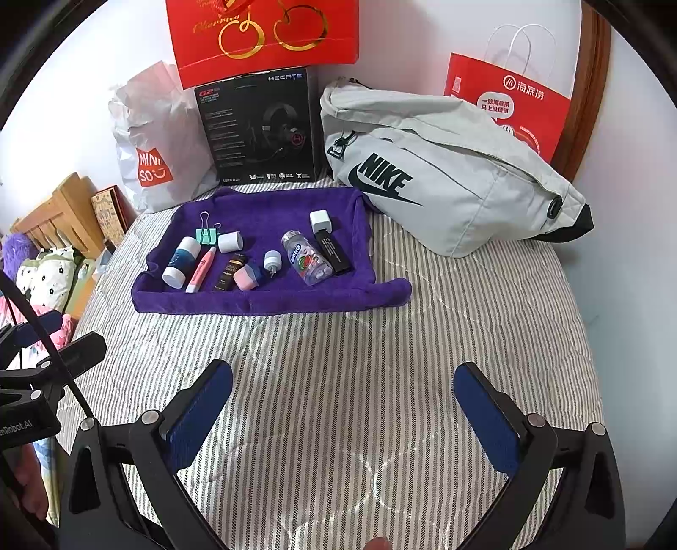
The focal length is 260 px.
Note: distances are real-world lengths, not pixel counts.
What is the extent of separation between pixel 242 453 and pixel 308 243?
0.258 meters

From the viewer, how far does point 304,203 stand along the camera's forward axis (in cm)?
40.6

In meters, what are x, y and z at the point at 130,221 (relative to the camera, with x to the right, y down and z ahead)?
(-0.747, -0.231, 0.663)

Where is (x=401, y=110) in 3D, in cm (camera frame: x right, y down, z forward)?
(8.2, -25.5, 30.4)

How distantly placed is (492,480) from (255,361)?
0.298 metres

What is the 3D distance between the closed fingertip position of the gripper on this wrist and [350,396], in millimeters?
145

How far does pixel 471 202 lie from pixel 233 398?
351 millimetres

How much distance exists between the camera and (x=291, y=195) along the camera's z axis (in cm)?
40.0

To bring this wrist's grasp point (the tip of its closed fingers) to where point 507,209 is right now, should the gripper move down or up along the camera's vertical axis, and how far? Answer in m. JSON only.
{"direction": "up", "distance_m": 0.129}

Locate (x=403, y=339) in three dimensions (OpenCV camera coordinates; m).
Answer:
(0.068, 0.059, 0.289)

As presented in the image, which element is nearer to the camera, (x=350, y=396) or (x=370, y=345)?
(x=350, y=396)

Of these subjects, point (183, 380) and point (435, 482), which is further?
point (183, 380)

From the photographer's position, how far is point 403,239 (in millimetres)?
382

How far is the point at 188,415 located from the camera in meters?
0.067

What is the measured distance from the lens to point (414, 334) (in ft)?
0.960

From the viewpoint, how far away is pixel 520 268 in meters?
0.350

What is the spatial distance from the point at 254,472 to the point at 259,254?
285 mm

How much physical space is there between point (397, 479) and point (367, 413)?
7.8cm

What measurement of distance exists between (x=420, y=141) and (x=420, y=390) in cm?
31.3

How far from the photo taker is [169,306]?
0.293 m

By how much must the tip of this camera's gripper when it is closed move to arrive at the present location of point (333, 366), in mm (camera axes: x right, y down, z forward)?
(-13, 48, 145)

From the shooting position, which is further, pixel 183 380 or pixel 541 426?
pixel 183 380

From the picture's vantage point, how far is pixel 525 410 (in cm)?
22.7

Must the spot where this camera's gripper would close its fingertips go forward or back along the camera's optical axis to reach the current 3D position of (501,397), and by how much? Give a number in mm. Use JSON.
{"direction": "back", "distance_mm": 56}

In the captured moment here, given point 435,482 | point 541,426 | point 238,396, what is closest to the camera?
point 541,426

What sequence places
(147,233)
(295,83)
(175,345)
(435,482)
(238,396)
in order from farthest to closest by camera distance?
1. (147,233)
2. (295,83)
3. (175,345)
4. (238,396)
5. (435,482)

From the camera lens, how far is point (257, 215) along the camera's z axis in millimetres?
411
